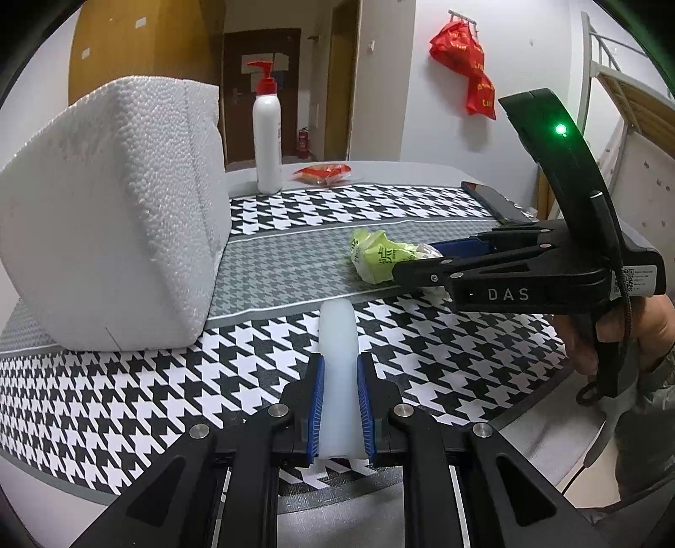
distance camera the surface at (331, 408)
Answer in cm. Round it.
11

distance the white soft foam strip near (336, 350) and the packet near (379, 252)
Answer in cm. Round it.
8

How far back from the lens is the white soft foam strip near (336, 350) (cm)? Round it.
13

Please tell me the depth of the surface at (194, 271) as seen from the camera. Answer in cm. Round it.
15

